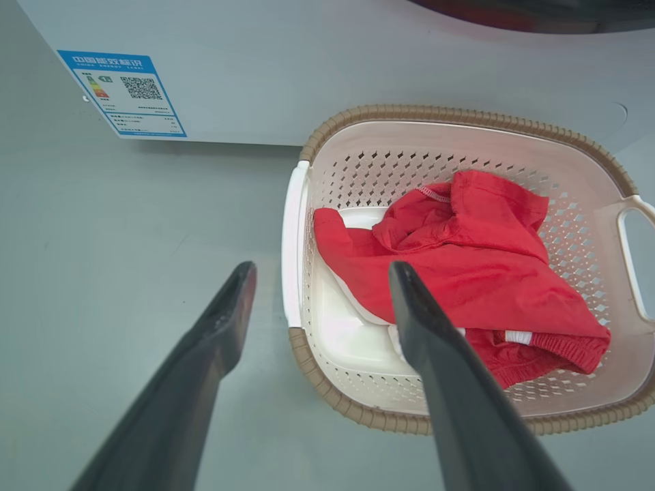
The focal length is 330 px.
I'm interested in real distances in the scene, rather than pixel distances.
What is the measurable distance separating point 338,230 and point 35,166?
1.175 ft

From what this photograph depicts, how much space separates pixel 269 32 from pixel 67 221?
295mm

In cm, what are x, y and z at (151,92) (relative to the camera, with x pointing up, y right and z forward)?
(13.8, -15.7, 29.8)

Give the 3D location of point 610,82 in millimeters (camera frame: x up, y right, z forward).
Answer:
(152, 262, 304)

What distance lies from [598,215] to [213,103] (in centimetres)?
36.9

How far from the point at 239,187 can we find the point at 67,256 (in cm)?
19.7

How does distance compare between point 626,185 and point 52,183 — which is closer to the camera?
point 626,185

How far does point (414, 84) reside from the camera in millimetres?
299

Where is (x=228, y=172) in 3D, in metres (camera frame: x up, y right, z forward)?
(0.086, -0.118, 0.399)

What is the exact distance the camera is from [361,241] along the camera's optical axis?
1.101ft

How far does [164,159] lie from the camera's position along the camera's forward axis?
0.394 meters

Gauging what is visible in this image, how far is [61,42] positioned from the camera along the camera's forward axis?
0.802ft

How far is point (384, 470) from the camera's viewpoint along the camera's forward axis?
1.034ft

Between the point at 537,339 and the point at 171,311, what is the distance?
0.343 meters

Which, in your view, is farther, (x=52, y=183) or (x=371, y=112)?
(x=52, y=183)

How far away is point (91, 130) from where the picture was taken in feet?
1.293

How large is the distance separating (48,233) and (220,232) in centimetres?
18.4

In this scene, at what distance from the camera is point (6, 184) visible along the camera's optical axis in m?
0.358

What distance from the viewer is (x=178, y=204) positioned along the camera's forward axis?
14.95 inches

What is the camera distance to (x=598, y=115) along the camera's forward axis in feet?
1.148

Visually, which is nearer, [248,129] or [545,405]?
[545,405]
